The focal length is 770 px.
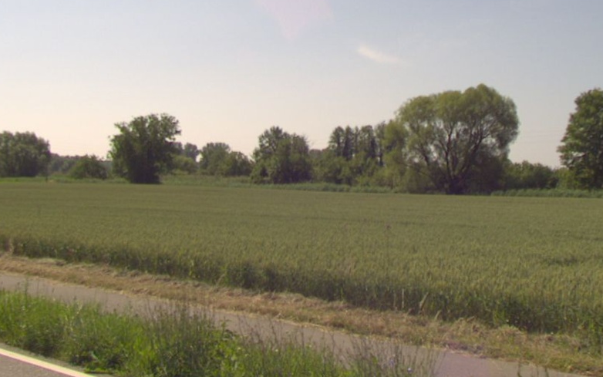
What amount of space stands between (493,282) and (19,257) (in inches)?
423

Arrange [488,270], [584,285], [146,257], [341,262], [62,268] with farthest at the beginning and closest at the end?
[62,268], [146,257], [341,262], [488,270], [584,285]

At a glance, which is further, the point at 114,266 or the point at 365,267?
the point at 114,266

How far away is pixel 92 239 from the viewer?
1725 cm

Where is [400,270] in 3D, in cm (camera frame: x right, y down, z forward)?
(142, 114, 1116)

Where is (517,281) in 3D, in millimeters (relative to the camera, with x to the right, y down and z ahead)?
(2785, 1167, 10087)

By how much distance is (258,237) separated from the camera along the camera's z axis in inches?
740

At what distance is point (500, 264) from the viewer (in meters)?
12.9

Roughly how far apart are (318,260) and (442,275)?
80.0 inches

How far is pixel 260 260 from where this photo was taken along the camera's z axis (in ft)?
42.5

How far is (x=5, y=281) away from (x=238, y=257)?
4155 mm

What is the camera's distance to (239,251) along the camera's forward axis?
46.5 feet

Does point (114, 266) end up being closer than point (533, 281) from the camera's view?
No

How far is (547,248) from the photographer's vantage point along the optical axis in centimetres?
1770

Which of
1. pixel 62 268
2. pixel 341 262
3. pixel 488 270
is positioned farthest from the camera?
pixel 62 268

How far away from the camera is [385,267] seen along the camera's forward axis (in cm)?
1183

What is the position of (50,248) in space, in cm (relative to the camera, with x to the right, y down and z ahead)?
(-526, 121, 1606)

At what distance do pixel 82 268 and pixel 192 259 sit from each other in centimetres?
226

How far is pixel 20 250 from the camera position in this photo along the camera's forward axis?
16765 mm

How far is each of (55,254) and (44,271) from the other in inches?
83.9

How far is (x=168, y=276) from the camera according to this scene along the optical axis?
13.5 m

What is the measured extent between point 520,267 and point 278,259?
154 inches

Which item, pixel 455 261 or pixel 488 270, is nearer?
pixel 488 270
